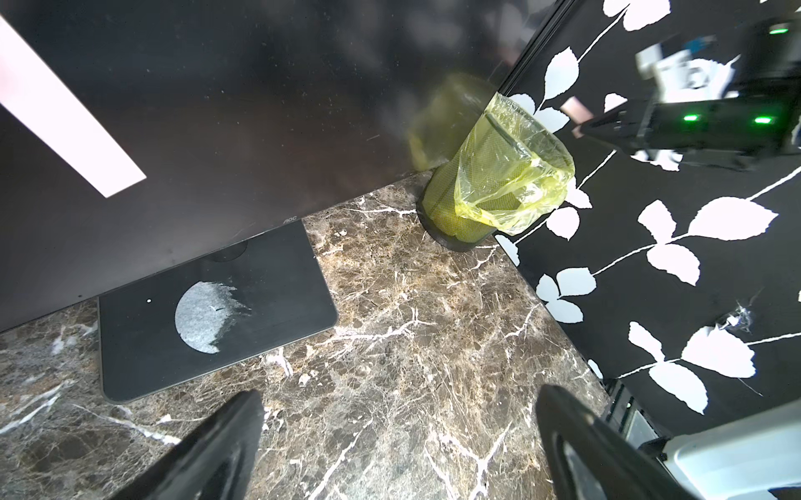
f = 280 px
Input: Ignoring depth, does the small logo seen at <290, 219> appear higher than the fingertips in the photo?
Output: Yes.
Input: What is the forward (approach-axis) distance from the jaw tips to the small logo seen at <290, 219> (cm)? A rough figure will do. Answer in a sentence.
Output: Only counting the approach direction, the small logo seen at <290, 219> is forward of the fingertip plane by 20 cm.
